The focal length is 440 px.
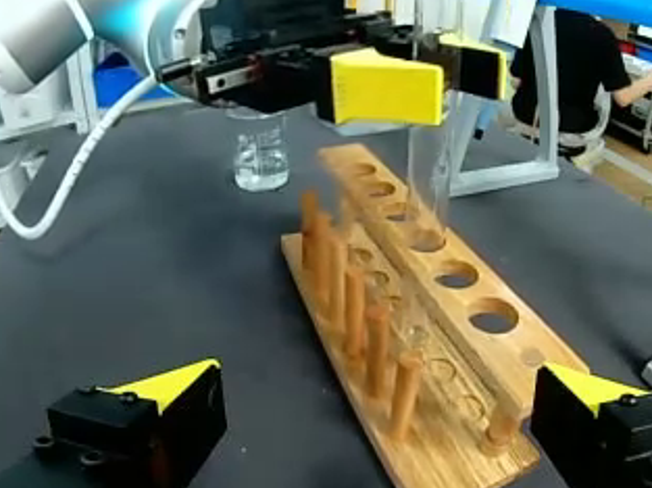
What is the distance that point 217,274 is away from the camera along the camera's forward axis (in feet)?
1.110

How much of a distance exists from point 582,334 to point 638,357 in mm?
45

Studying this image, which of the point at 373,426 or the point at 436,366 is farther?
the point at 436,366

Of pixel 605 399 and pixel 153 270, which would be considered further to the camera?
pixel 153 270

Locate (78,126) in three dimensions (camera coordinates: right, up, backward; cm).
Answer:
(-109.0, 48.0, -164.1)

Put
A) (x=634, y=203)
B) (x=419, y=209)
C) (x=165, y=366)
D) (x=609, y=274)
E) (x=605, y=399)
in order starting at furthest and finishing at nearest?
1. (x=634, y=203)
2. (x=609, y=274)
3. (x=165, y=366)
4. (x=419, y=209)
5. (x=605, y=399)

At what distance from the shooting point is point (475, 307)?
0.586 feet

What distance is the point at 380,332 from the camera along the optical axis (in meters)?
0.197

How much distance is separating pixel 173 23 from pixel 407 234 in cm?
21.3

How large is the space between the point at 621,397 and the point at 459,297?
113 millimetres

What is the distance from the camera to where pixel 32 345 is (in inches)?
10.54

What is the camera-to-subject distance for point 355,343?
242 millimetres

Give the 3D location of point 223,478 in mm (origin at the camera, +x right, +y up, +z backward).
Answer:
(-55, -119, -197)

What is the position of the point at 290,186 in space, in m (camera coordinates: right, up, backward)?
(-0.038, 0.060, -0.460)

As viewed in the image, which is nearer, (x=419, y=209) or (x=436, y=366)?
(x=419, y=209)

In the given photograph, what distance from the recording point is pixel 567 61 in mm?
1444

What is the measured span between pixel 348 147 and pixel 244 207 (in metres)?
0.146

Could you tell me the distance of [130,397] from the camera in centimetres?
8.2

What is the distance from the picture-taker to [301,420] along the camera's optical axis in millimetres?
228

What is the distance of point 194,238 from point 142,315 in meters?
0.102

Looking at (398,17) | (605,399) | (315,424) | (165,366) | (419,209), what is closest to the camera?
(605,399)

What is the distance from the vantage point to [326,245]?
0.262 m

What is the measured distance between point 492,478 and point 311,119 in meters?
0.565
